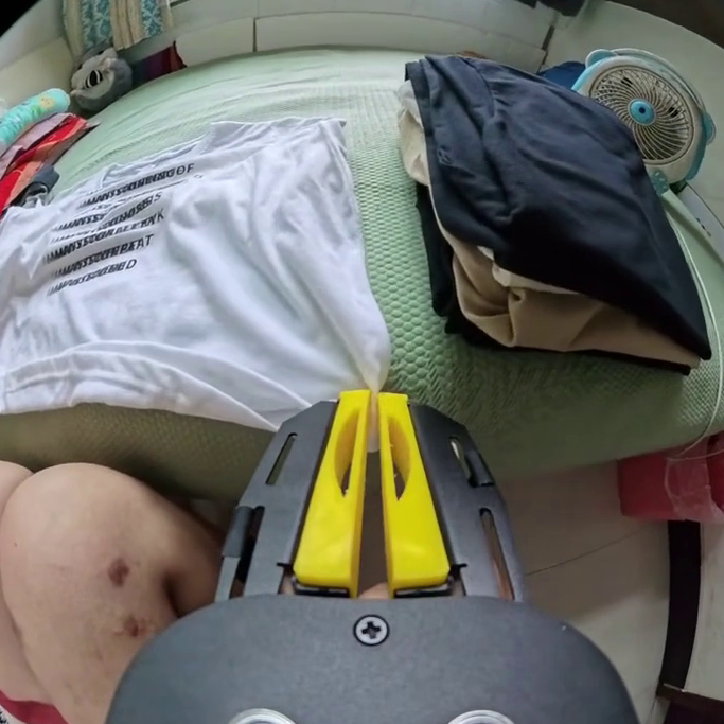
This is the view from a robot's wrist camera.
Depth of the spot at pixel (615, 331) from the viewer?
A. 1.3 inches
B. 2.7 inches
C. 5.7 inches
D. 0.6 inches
C.
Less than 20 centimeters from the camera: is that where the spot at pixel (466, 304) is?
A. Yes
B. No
A.
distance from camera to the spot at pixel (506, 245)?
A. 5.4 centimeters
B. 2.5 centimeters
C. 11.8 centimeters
C.
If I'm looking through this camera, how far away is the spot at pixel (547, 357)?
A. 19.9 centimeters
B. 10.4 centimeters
A.
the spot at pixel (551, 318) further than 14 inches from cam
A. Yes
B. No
B.
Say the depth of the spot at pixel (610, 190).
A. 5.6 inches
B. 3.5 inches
A.
